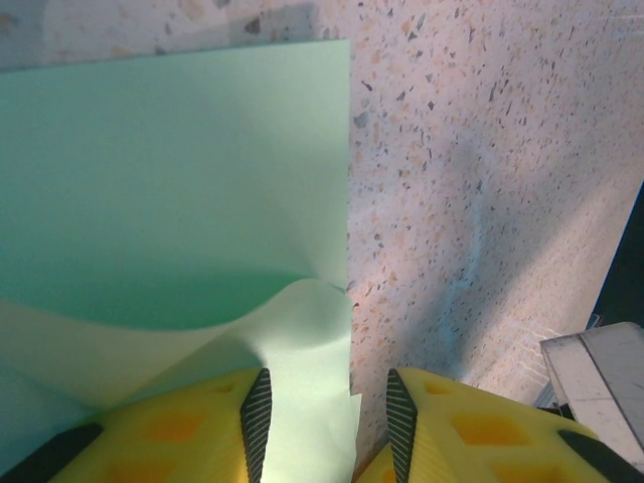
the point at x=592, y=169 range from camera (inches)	9.8
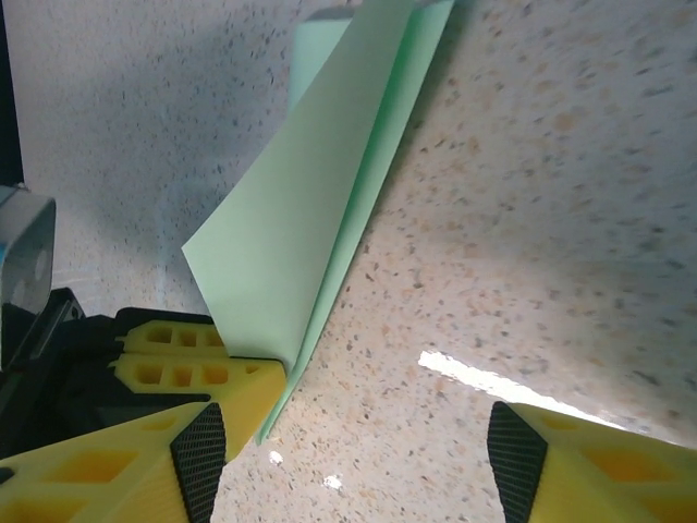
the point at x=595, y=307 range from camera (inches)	4.1
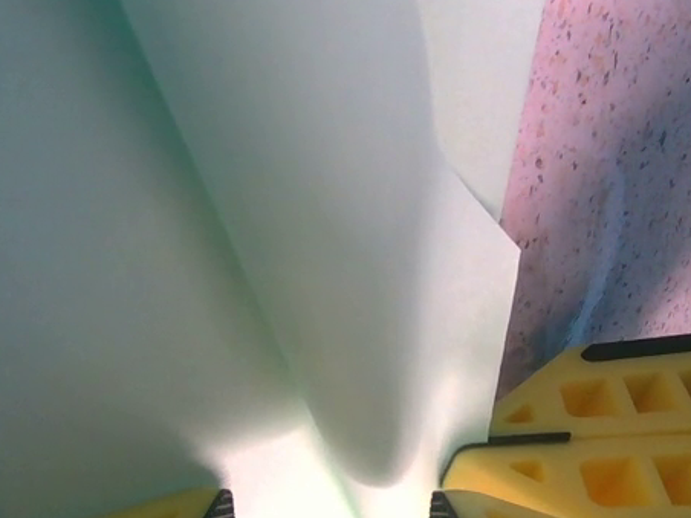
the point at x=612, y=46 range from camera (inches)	4.9
